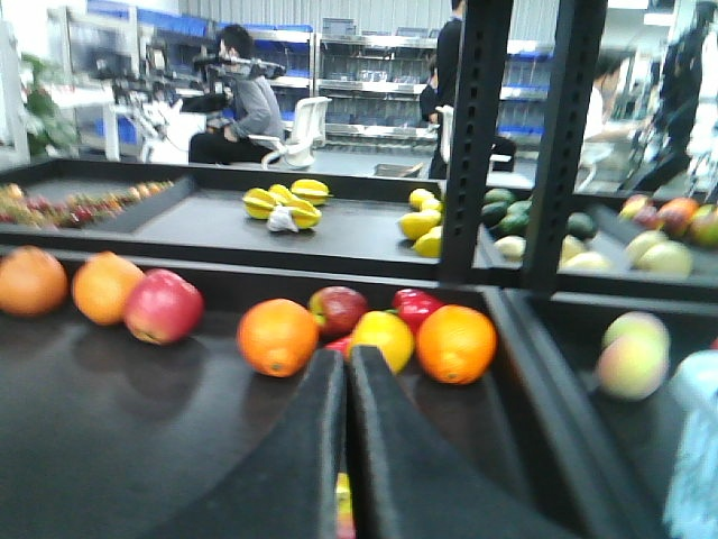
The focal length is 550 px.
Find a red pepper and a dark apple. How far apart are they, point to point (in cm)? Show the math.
Red pepper: at (417, 307), depth: about 74.9 cm
Dark apple: at (338, 309), depth: about 73.3 cm
Offset in the image plane: about 10.7 cm
Depth offset = 74.9 - 73.3 = 1.6 cm
Total distance = sqrt(offset in the image plane^2 + depth offset^2) = sqrt(10.7^2 + 1.6^2) = 10.8 cm
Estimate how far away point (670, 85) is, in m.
2.296
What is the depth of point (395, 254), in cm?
113.9
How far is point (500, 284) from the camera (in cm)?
88.9
